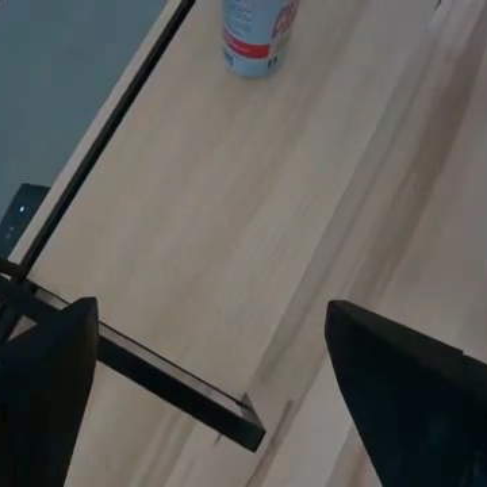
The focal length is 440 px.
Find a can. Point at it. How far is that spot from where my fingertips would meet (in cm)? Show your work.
Where the fingertips would meet: at (224, 324), depth ≈ 11.0 cm
Can: at (249, 54), depth ≈ 34.6 cm
Forward = object depth - fingertip depth = 34.6 - 11.0 = 23.6 cm
Right of the fingertips ≈ 4.2 cm
Down from the fingertips ≈ -17.2 cm
Distance = sqrt(forward^2 + right^2 + down^2) = sqrt(23.6^2 + 4.2^2 + (-17.2)^2) = 29.5 cm
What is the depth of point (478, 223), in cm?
38.3
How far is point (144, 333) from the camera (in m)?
0.339
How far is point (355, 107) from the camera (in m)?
0.367
